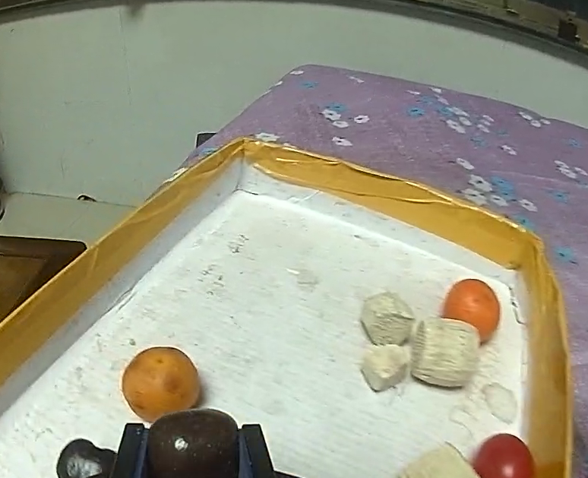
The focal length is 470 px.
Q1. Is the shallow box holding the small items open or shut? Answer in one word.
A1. Open

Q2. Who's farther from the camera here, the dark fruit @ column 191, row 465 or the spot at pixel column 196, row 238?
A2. the spot at pixel column 196, row 238

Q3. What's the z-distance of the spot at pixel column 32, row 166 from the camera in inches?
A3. 66.5 in

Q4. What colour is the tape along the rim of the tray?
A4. The tape along the rim is a golden yellow-orange.

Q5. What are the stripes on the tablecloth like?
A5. It has flowers, not stripes.

